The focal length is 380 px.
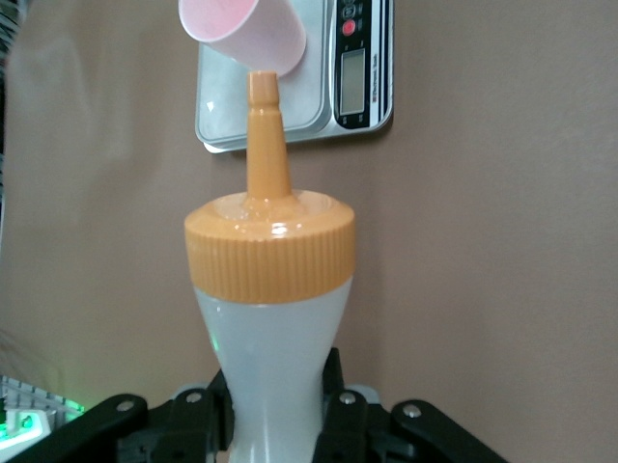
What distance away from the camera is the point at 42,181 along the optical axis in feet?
1.900

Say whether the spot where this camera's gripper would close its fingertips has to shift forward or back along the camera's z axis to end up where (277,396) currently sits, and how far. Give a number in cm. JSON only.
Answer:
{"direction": "back", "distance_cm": 5.8}

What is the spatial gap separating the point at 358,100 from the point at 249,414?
0.886 ft

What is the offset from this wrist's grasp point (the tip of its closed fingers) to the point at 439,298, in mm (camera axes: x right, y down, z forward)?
(112, -8, 131)

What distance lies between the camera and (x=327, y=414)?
10.8cm

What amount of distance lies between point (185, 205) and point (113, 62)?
0.846ft

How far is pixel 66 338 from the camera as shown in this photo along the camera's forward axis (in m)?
0.524

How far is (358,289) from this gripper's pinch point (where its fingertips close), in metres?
0.171

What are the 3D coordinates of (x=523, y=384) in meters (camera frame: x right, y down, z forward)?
(0.151, 0.108, 0.264)

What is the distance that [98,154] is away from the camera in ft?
1.687

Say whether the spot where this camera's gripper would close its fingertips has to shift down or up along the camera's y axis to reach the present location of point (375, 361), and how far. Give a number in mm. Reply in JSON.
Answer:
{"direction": "down", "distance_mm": 49}

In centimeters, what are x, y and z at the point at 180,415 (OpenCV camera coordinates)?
(-3.8, 5.3, 10.8)

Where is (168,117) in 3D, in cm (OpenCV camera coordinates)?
(-17.5, -14.2, 45.4)

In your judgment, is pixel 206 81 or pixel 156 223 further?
pixel 156 223

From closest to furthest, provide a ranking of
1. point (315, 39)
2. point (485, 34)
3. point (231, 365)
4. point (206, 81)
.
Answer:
point (231, 365) < point (485, 34) < point (315, 39) < point (206, 81)

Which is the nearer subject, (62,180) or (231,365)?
(231,365)

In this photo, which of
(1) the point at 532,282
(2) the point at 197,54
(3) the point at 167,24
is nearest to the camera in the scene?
(1) the point at 532,282

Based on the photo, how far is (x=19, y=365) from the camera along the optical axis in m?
0.577

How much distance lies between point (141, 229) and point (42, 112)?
1.041 feet

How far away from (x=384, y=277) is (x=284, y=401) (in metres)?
0.221

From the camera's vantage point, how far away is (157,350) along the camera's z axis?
17.20 inches

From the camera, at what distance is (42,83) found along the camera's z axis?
598 millimetres

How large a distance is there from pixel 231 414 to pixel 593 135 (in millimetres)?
287

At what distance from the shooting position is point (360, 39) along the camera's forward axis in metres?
0.319

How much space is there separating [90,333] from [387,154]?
45.2 cm

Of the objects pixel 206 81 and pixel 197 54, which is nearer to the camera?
pixel 206 81

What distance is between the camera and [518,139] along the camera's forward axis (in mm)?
276
